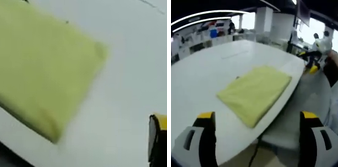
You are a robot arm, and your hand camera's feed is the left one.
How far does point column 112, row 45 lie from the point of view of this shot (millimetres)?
374 mm
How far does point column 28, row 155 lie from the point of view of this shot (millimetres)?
220 mm
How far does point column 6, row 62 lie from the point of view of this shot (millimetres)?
271 mm
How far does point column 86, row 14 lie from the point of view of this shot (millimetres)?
408 mm
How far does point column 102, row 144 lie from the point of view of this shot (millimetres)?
259 mm
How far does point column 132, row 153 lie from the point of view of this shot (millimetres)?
263 mm
